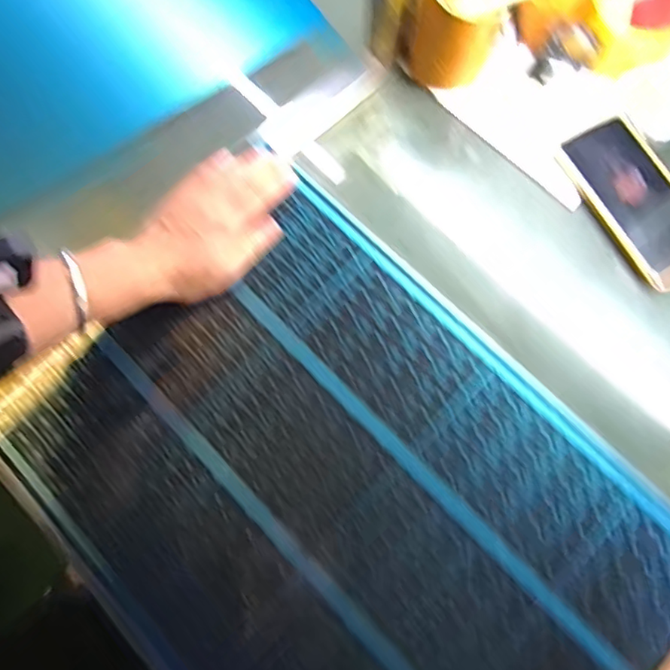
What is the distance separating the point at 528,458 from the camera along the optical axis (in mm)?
433

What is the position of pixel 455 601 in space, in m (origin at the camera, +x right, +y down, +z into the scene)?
(0.089, 0.194, 0.413)

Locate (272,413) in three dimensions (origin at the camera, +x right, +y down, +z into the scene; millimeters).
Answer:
(-49, 62, 451)

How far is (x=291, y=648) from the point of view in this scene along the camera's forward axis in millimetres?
411

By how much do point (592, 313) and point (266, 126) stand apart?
343 millimetres

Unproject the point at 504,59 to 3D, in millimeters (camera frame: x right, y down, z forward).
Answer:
(167, -271, 528)

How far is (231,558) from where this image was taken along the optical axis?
1.406 ft

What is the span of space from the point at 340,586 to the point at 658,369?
317mm

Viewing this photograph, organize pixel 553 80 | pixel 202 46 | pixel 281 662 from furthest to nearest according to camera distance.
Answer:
pixel 202 46 → pixel 553 80 → pixel 281 662

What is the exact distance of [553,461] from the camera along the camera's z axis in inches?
17.01

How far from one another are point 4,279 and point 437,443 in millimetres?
313

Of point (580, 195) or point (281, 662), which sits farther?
point (580, 195)

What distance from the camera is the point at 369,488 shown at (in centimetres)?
43.3

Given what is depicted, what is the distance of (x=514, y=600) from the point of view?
0.412 meters

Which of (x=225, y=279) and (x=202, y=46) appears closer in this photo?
(x=225, y=279)

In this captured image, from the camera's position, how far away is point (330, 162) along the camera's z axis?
512 millimetres

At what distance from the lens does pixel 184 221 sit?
0.451 metres

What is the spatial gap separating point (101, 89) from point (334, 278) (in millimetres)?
800

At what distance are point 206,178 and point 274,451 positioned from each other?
233 millimetres

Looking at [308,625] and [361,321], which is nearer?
[308,625]

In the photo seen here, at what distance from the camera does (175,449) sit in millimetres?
449

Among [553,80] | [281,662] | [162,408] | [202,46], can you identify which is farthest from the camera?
[202,46]

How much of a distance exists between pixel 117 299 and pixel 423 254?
0.252 meters
